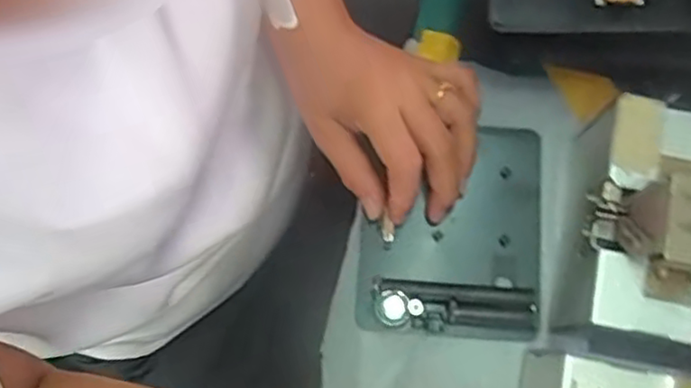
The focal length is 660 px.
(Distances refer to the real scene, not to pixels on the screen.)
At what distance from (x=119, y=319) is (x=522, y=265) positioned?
0.271 metres

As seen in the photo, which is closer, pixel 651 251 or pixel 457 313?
pixel 651 251

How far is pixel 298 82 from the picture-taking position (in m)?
0.418

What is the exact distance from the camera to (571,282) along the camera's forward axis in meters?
0.406

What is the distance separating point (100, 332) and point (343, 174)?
0.668 ft

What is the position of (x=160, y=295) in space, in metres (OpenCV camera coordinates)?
(-0.128, 0.070, 0.459)

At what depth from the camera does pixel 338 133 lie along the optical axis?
0.413 metres

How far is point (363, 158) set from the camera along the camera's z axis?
413 millimetres

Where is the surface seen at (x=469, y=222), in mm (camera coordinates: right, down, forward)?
(79, 18, 423)

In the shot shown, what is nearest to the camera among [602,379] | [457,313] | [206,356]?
[602,379]

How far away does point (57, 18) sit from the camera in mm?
241

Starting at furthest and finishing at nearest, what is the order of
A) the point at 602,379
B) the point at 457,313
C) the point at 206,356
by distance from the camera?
1. the point at 206,356
2. the point at 457,313
3. the point at 602,379

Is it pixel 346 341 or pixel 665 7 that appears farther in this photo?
pixel 346 341

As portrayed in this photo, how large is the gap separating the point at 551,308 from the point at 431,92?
0.151 metres

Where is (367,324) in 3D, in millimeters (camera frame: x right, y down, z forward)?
(14, 80, 407)

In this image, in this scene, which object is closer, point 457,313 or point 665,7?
point 665,7

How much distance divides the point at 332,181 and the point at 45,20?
42.5cm

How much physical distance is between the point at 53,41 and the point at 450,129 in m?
0.229

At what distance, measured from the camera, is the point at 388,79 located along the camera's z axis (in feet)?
1.293

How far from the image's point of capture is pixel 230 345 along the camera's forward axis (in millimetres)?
605

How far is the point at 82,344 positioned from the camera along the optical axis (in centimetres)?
45.8

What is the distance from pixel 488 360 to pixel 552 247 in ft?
0.264

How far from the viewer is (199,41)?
286 mm
